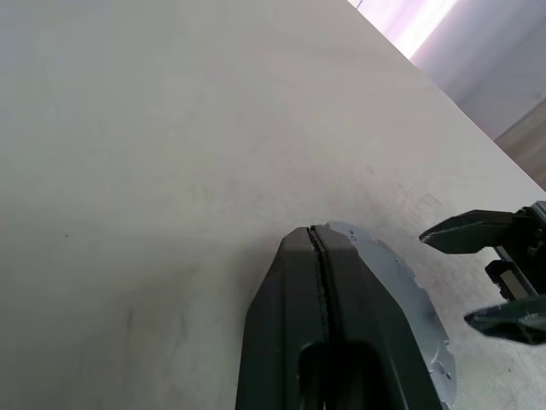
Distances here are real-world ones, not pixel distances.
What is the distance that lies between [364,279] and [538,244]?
18.3 cm

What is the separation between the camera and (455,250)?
0.704ft

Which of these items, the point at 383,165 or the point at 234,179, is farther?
the point at 383,165

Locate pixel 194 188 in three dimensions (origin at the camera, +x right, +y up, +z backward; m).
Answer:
(-0.046, 0.011, -0.192)

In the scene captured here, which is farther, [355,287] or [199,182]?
[199,182]

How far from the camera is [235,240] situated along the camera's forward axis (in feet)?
0.597

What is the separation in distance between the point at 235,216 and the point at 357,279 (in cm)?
13.3

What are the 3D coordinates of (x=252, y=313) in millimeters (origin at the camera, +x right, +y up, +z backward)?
(-4, -20, -63)

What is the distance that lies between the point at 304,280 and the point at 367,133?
314 mm

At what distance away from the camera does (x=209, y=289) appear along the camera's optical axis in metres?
0.155

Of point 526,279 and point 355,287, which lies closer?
point 355,287

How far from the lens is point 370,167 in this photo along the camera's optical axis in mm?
309

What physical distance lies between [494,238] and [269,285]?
0.200 meters

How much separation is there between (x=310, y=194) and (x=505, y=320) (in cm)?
13.5

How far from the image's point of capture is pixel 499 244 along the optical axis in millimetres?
213

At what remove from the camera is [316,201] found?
0.240 metres

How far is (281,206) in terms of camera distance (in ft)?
0.715

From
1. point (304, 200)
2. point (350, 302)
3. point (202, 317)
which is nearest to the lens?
point (350, 302)

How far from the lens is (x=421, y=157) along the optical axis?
383 mm

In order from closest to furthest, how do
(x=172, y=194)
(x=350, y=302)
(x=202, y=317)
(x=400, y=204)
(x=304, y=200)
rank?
(x=350, y=302)
(x=202, y=317)
(x=172, y=194)
(x=304, y=200)
(x=400, y=204)

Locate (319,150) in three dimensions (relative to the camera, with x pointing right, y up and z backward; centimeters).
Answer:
(3.8, 4.9, -28.5)

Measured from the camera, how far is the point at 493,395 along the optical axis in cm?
20.7

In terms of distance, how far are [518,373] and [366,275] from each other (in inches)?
9.61
